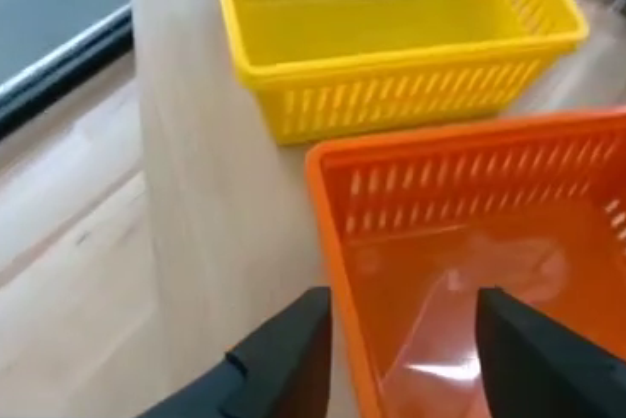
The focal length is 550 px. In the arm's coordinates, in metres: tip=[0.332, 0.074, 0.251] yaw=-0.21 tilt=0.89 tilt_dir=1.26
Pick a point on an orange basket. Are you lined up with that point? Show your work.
Orange basket: pixel (563, 284)
Spot straight below the gripper: (368, 397)
Gap right in the picture ≈ 0.100 m
Gap up in the picture ≈ 0.066 m
Picture right, in the arm's axes = (cos(yaw), sin(yaw)) = (cos(-0.21), sin(-0.21)) = (0.978, -0.208)
Picture up, in the arm's axes = (-sin(yaw), cos(yaw)) = (0.208, 0.978)
Move = gap right * picture right + gap up * picture up = 0.100 * (0.978, -0.208) + 0.066 * (0.208, 0.978) = (0.112, 0.044) m
Goal = tip + move = (0.332, 0.074) + (0.112, 0.044) = (0.444, 0.118) m
Length of the move = sqrt(0.112^2 + 0.044^2) = 0.120 m
Lined up (within 0.02 m)? 0.120 >= 0.02, so no
